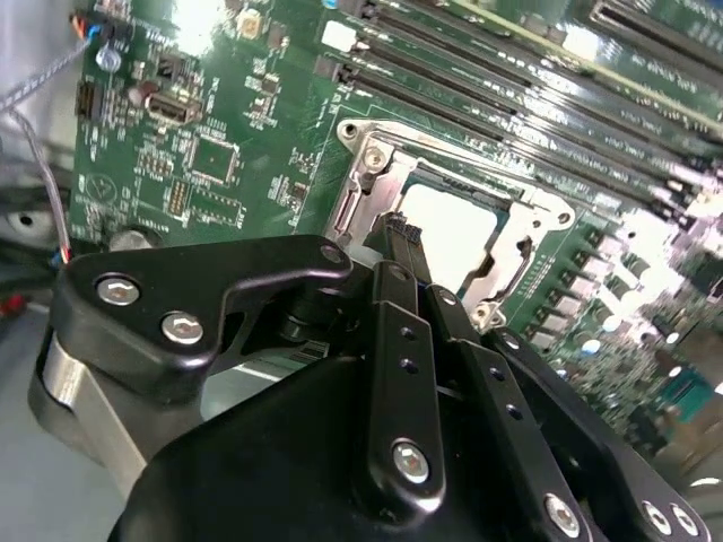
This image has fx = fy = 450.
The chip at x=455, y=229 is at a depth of 17.6 centimetres.
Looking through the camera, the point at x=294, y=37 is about 15.2 centimetres away.
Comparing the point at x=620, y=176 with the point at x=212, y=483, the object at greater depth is the point at x=620, y=176.
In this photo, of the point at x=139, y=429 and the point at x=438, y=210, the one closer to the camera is the point at x=139, y=429.
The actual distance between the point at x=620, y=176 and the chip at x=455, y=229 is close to 6.7 centimetres.
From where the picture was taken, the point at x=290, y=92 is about 16.1 centimetres away.
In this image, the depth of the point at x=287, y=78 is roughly 15.9 centimetres.
